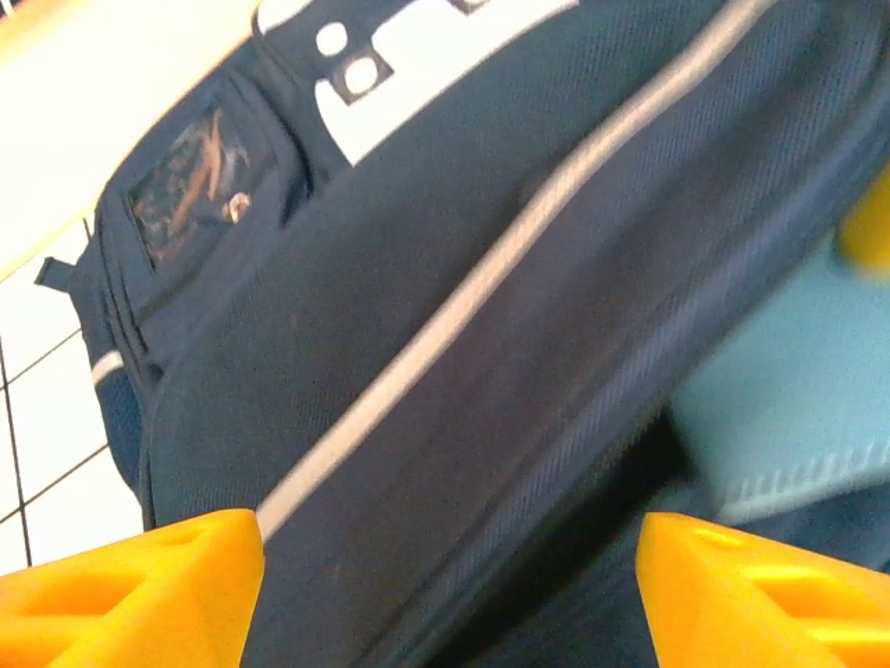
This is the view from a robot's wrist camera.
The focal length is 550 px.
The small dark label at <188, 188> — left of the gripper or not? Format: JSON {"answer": true}
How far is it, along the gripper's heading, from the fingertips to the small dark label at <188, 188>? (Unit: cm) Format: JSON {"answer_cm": 22.1}
